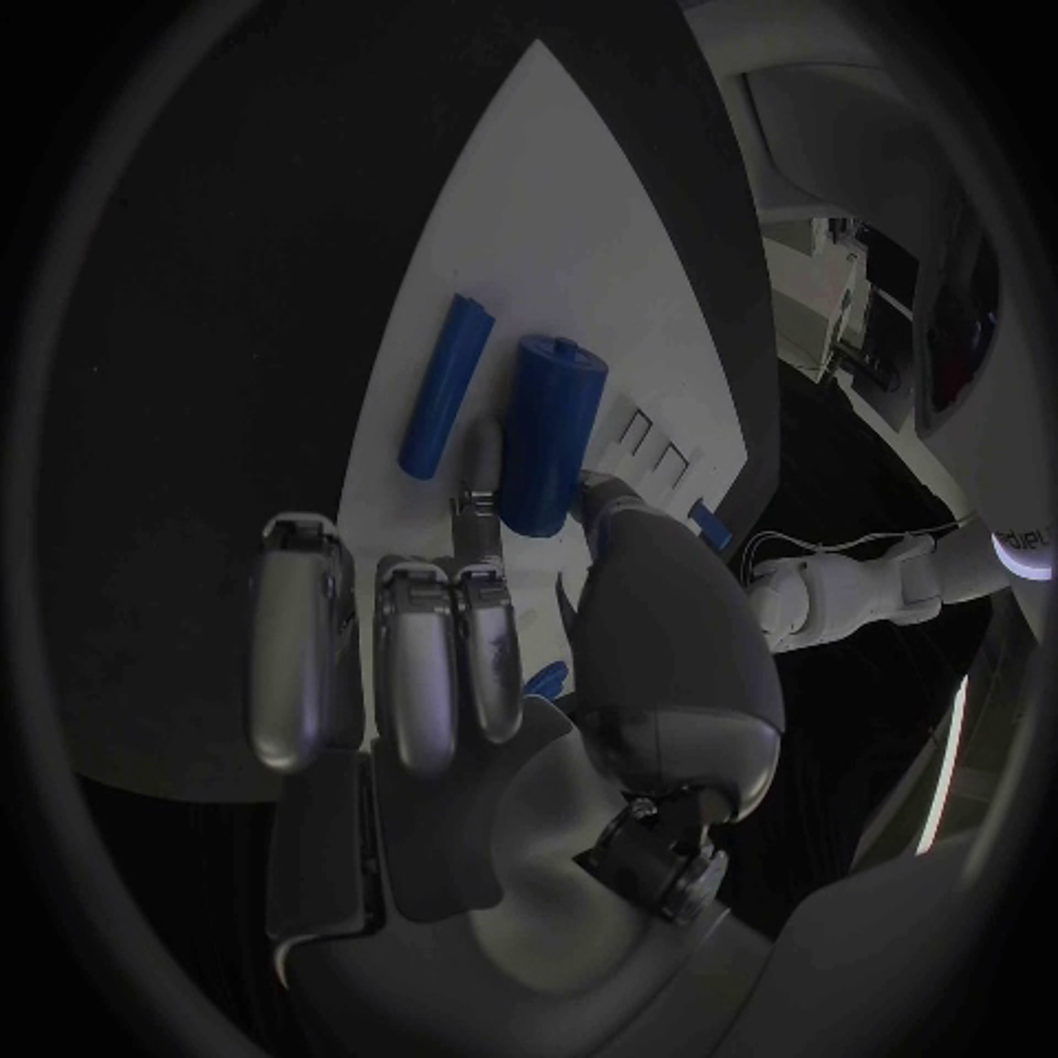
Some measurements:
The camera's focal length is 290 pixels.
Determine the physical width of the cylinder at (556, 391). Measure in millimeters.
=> ~29mm
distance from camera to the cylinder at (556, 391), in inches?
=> ~3.6in
